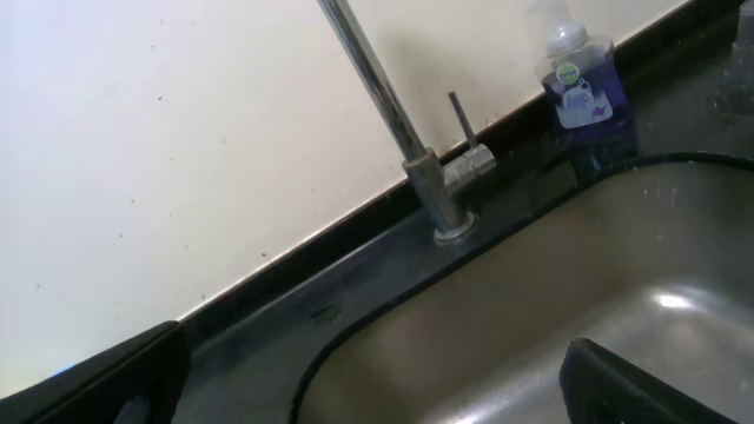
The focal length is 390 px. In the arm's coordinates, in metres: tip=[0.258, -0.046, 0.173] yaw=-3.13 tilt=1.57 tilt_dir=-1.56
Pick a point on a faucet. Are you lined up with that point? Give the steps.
Faucet: pixel (407, 131)
Spot straight below the gripper: below the picture
Offset right in the picture ≈ 0.004 m
Offset up in the picture ≈ 0.309 m
Picture right, in the arm's axes = (cos(yaw), sin(yaw)) = (cos(-3.13), sin(-3.13)) = (-1.000, -0.012)
Picture up, in the arm's axes = (-sin(yaw), cos(yaw)) = (0.012, -1.000)
Move = offset right × picture right + offset up × picture up = 0.004 × (-1.000, -0.012) + 0.309 × (0.012, -1.000) = (0.000, -0.309) m
New position = tip + move = (0.258, -0.046) + (0.000, -0.309) = (0.258, -0.355) m
Length of the move = √(0.000² + (-0.309)²) = 0.309 m
Lined up (within 0.02 m)? 0.309 ≥ 0.02, so no
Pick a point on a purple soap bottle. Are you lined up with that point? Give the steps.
Purple soap bottle: pixel (583, 87)
Spot straight below the gripper: below the picture
Offset right in the picture ≈ 0.186 m
Offset up in the picture ≈ 0.367 m
Picture right, in the arm's axes = (cos(yaw), sin(yaw)) = (cos(-3.13), sin(-3.13)) = (-1.000, -0.012)
Picture up, in the arm's axes = (-sin(yaw), cos(yaw)) = (0.012, -1.000)
Move = offset right × picture right + offset up × picture up = 0.186 × (-1.000, -0.012) + 0.367 × (0.012, -1.000) = (-0.182, -0.369) m
New position = tip + move = (0.258, -0.046) + (-0.182, -0.369) = (0.076, -0.415) m
Length of the move = √((-0.182)² + (-0.369)²) = 0.411 m
Lined up (within 0.02 m)? 0.411 ≥ 0.02, so no
